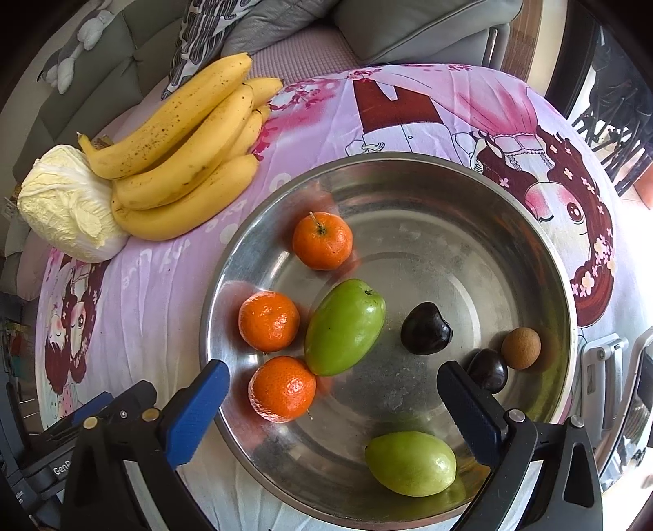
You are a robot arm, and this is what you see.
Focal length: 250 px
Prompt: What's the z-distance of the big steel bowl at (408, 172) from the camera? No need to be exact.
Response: The camera is separated from the big steel bowl at (408, 172) by 15 cm.

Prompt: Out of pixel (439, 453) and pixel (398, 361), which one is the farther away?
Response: Between pixel (398, 361) and pixel (439, 453), the one that lies farther from the camera is pixel (398, 361).

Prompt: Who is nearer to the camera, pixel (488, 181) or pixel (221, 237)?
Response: Of pixel (221, 237) and pixel (488, 181), the one nearer the lens is pixel (488, 181).

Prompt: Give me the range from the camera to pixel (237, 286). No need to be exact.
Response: The photo places pixel (237, 286) at a depth of 16 cm.

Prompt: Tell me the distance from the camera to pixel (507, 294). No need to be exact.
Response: The estimated depth of pixel (507, 294) from the camera is 14 cm.

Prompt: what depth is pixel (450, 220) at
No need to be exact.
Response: The camera sees pixel (450, 220) at a depth of 16 cm.

